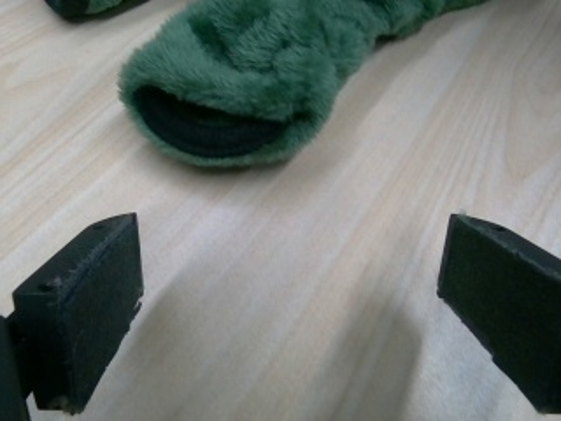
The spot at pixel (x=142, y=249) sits 116 millimeters from the camera.
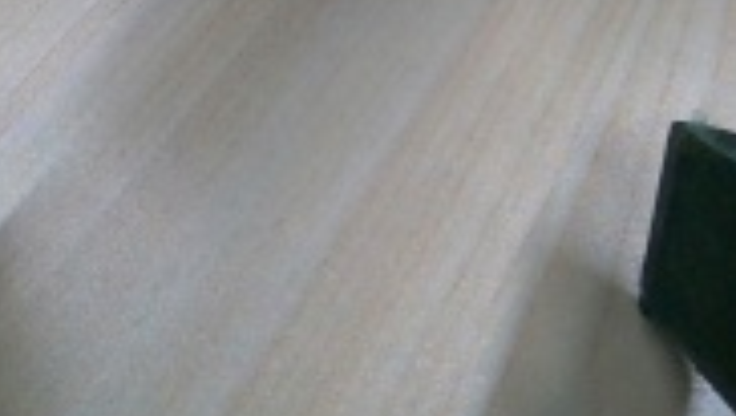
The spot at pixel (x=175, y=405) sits 98 millimeters from the camera.
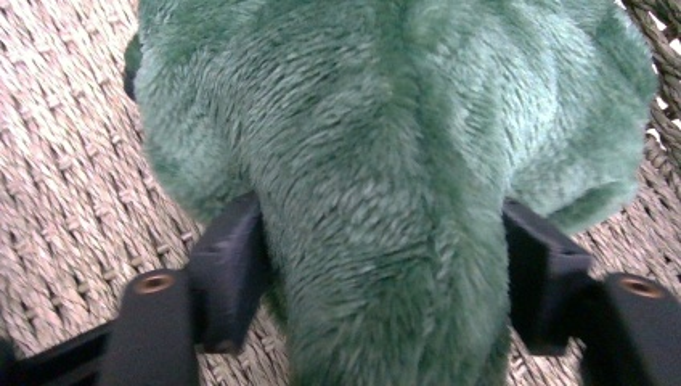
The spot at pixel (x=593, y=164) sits 88 millimeters from the camera.
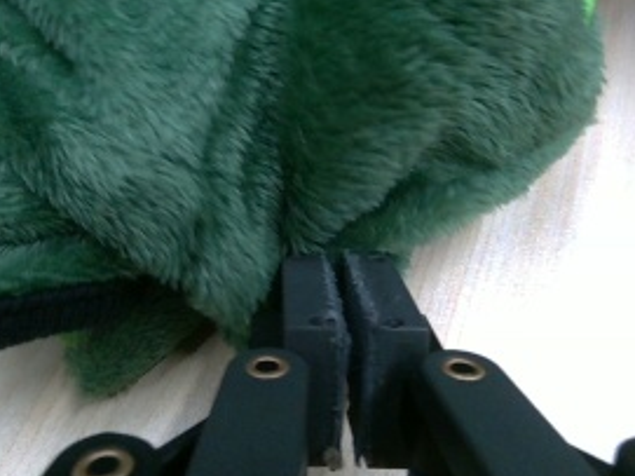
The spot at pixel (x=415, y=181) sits 97 millimeters from the camera.
